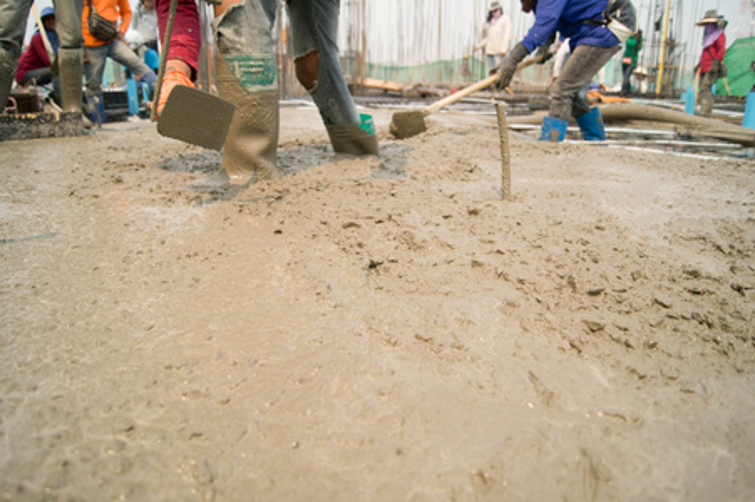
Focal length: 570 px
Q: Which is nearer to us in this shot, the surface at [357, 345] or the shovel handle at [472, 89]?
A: The surface at [357, 345].
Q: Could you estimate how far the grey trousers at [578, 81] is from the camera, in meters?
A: 4.06 m.
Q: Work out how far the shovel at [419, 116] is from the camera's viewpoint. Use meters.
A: 3.99 m.
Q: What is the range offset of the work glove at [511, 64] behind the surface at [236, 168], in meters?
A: 1.41 m.
